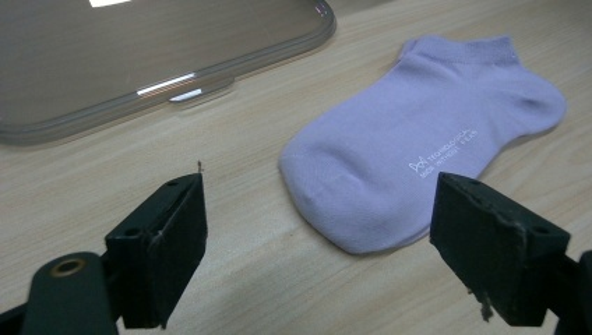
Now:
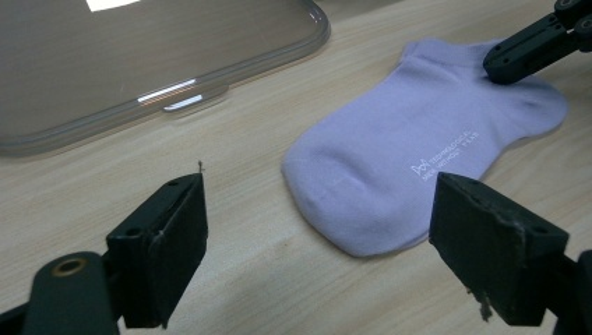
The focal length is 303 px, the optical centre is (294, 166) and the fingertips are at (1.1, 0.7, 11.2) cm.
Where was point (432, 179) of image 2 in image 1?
[430, 177]
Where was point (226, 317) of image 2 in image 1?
[233, 305]
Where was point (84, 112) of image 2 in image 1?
[90, 102]
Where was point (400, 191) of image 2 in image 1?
[397, 189]
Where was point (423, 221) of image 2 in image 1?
[420, 218]
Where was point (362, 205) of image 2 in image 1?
[359, 203]
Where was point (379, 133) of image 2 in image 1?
[377, 130]
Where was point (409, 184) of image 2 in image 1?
[407, 182]
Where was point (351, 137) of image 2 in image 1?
[348, 134]
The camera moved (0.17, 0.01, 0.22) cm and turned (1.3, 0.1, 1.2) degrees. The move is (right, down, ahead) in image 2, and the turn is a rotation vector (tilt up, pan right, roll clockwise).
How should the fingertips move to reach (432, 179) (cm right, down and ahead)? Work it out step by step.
In image 1: (430, 177)
Lens distortion: small
With the camera's turn undone = (430, 177) rotated by (-1.3, -0.1, -1.2) degrees = (430, 181)
Parallax in x = 430 - 432 = -2 px, too small to triangulate
Depth ≈ 15.2 cm
Right of the camera = (x - centre x) × depth / focal length = (432 - 294) × 15.2 / 303 = 6.9 cm
Down from the camera = (y - centre y) × depth / focal length = (179 - 166) × 15.2 / 303 = 0.7 cm
Offset = (right, down, depth) - fingertips = (6.9, 0.7, 15.2) - (1.1, 0.7, 11.2) = (5.8, 0.0, 4.0) cm
Between the fingers? no
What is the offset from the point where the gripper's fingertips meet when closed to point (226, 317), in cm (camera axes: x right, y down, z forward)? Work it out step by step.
In image 1: (233, 305)
Lens distortion: small
With the camera's turn undone = (233, 305) rotated by (-1.3, -0.1, -1.2) degrees = (235, 315)
Parallax in x = 235 - 226 = 9 px, too small to triangulate
Depth ≈ 11.8 cm
Right of the camera = (x - centre x) × depth / focal length = (226 - 294) × 11.8 / 303 = -2.6 cm
Down from the camera = (y - centre y) × depth / focal length = (317 - 166) × 11.8 / 303 = 5.9 cm
Offset = (right, down, depth) - fingertips = (-2.6, 5.9, 11.8) - (1.1, 0.7, 11.2) = (-3.7, 5.2, 0.6) cm
Between the fingers? no
